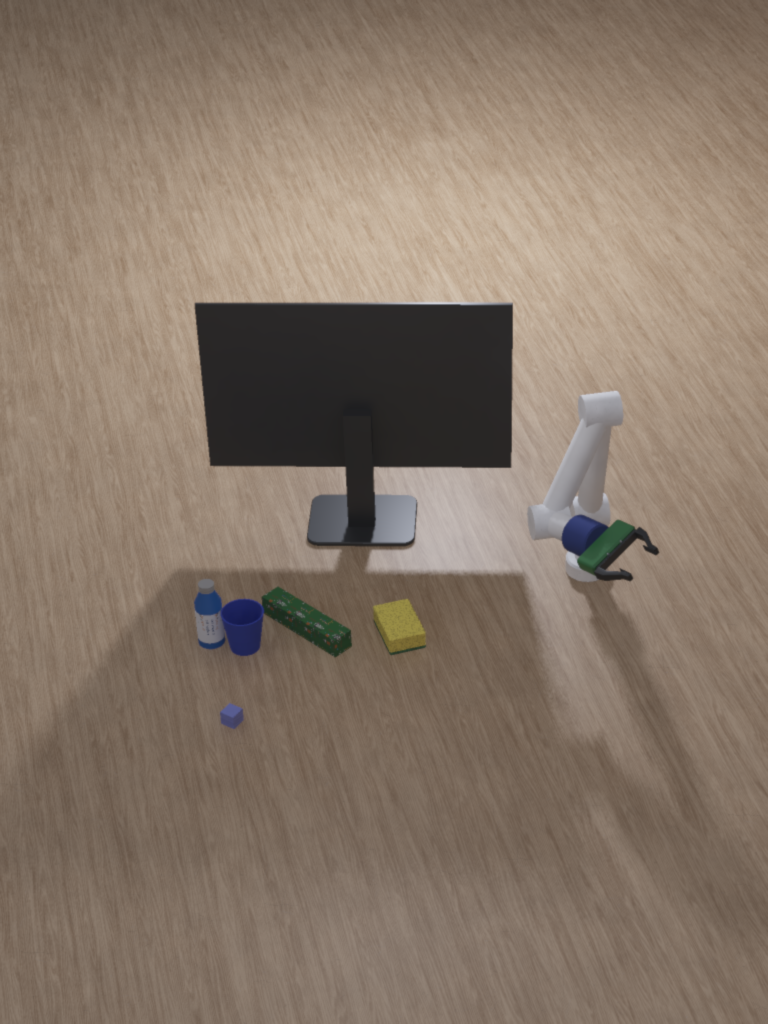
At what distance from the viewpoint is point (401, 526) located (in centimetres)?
406.4

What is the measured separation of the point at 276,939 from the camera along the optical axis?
3.190 m

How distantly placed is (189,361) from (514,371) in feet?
2.473

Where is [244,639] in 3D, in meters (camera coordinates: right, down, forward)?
(-0.261, 0.238, 3.730)

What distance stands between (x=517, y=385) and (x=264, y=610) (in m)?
0.963

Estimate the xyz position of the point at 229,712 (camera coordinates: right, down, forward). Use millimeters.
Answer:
(-278, 361, 3590)

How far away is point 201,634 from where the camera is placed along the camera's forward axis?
3767 mm

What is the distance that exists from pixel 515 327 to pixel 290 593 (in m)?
1.110

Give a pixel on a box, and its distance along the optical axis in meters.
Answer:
(307, 621), 3.774 meters

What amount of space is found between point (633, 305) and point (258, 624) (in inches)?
59.63

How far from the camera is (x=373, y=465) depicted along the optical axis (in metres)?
4.001

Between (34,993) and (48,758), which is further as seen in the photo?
(48,758)

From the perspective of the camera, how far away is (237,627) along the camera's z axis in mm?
3707

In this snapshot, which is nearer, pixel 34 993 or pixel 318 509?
pixel 34 993

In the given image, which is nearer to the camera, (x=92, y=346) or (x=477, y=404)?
(x=477, y=404)

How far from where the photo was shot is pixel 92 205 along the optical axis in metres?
5.281

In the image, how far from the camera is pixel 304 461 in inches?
157.94

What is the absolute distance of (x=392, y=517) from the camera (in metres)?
4.090

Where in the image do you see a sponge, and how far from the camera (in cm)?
(399,627), 375.7 cm
